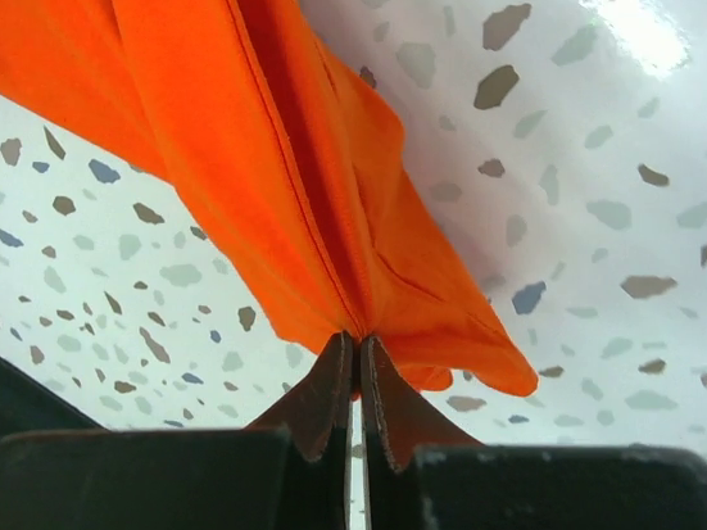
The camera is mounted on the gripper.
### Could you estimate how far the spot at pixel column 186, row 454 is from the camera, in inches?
1.3 inches

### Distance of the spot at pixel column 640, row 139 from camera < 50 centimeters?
Yes

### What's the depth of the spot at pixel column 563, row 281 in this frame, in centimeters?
24.2 centimeters

